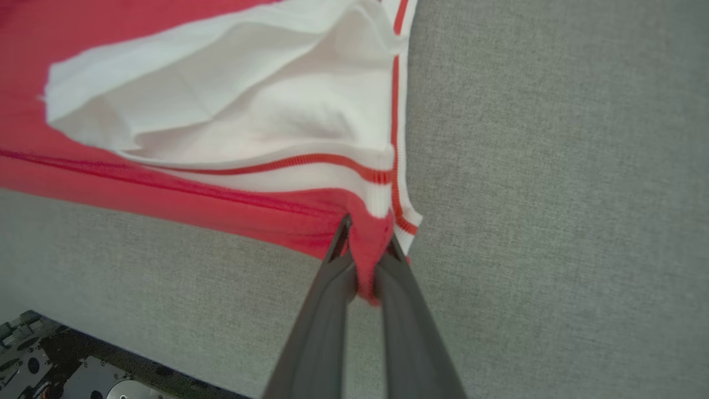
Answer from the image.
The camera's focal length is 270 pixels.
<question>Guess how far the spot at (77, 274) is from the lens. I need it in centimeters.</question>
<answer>around 16.1cm</answer>
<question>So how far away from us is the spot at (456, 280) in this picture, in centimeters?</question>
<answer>around 13.6cm</answer>
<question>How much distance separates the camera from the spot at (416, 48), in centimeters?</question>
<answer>around 14.2cm</answer>
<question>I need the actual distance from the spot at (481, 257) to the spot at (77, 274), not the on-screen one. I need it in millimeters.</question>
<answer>around 235mm</answer>
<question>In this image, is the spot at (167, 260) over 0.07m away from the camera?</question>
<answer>yep</answer>
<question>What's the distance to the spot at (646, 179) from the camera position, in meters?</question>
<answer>around 0.132m</answer>
